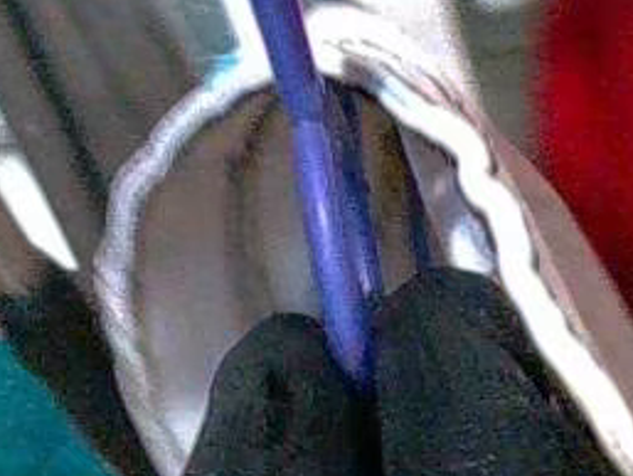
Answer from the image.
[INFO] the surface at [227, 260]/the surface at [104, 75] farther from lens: The surface at [104, 75]
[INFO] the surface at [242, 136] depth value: 0.120 m
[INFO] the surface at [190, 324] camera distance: 0.123 m
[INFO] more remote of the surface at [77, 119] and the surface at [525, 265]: The surface at [77, 119]
